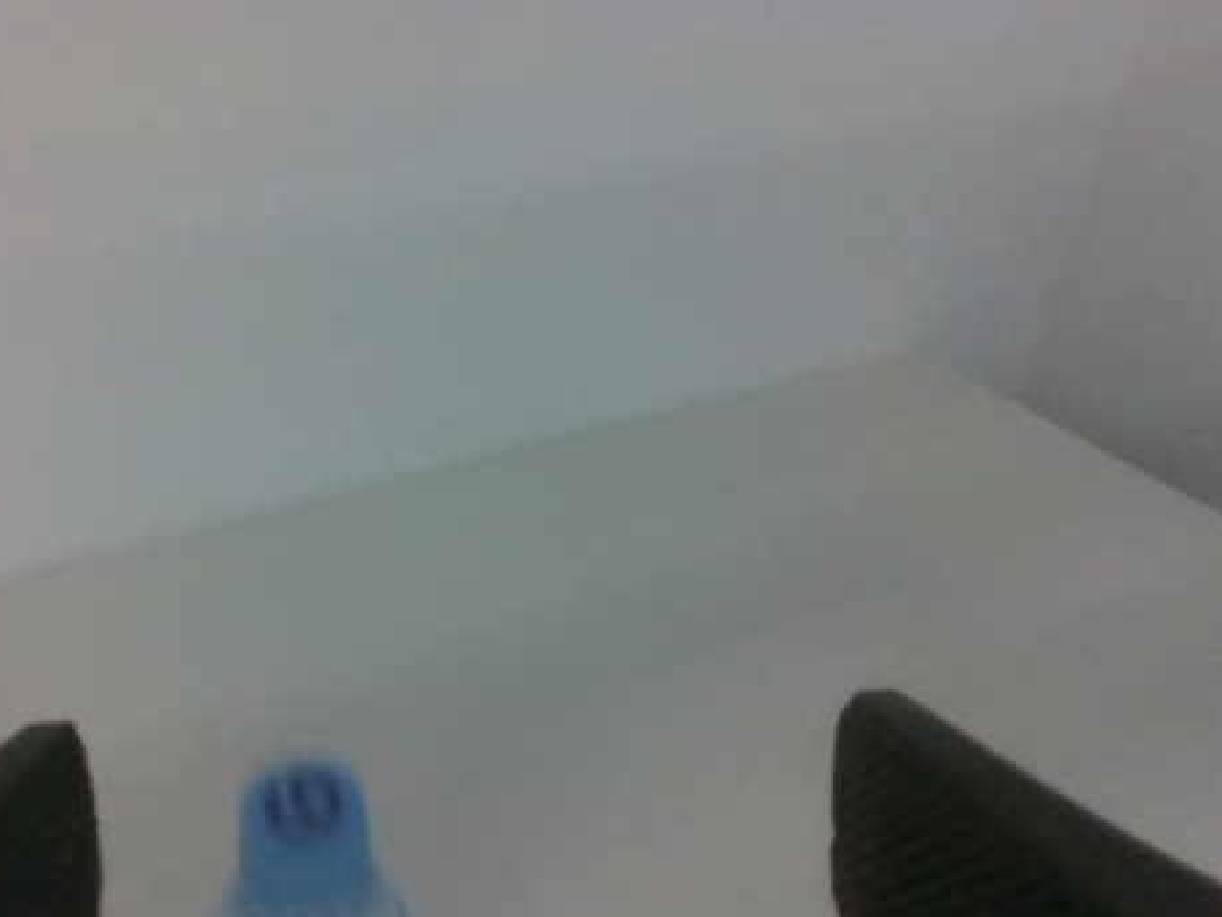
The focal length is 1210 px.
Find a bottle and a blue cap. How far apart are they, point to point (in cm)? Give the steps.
Bottle: at (309, 912), depth ≈ 29.4 cm
Blue cap: at (304, 803), depth ≈ 30.6 cm
Gap across the image ≈ 2.3 cm
Depth gap = 30.6 − 29.4 = 1.2 cm
Straight-line distance = √(gap across the image² + depth gap²) = √(2.3² + 1.2²) = 2.6 cm
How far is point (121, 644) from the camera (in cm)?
61.6
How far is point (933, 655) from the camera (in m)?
0.617
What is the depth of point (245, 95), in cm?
56.2
